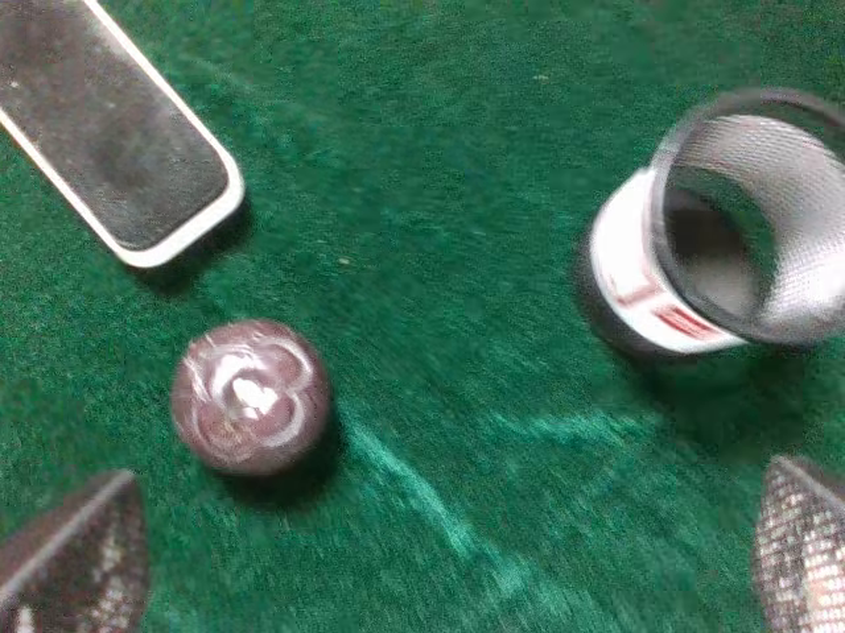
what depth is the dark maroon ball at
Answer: 11.3 inches
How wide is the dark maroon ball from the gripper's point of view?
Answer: 2.2 inches
